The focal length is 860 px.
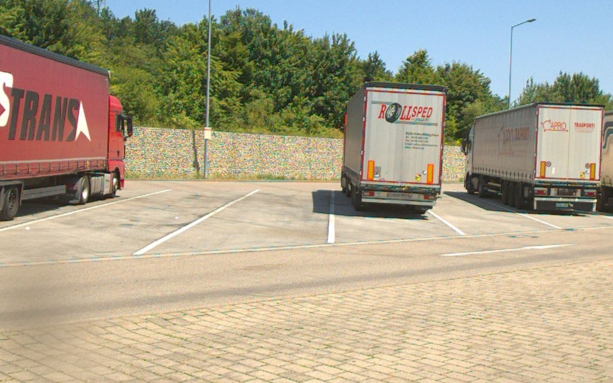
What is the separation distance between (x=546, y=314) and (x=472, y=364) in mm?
2473

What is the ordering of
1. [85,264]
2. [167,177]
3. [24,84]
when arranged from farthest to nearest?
[167,177], [24,84], [85,264]

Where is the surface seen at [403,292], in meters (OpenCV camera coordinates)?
(1.12, 1.12, 9.95)

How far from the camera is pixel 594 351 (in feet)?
23.2

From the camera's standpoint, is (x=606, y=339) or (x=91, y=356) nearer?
(x=91, y=356)

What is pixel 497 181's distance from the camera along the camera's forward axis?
41.1 meters

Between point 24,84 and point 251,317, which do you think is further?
point 24,84

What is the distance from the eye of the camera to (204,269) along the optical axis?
529 inches

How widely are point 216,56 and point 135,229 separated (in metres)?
36.3

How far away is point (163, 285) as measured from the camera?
11.1 metres

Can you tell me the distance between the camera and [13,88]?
2005 cm

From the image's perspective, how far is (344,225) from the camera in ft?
75.7

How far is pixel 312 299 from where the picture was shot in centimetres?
918

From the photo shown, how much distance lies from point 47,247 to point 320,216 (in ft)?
37.8

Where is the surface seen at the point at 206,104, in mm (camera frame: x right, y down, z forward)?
(-6025, -4995, 52124)

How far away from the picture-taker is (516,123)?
35.1m

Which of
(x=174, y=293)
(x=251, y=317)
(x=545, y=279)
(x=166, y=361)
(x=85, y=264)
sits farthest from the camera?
(x=85, y=264)

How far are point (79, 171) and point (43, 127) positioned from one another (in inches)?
126

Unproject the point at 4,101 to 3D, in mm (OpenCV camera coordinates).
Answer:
(-6749, -1929, 19579)

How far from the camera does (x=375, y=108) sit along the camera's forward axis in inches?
1042

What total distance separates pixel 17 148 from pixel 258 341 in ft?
49.5

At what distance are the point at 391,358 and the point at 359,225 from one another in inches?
660
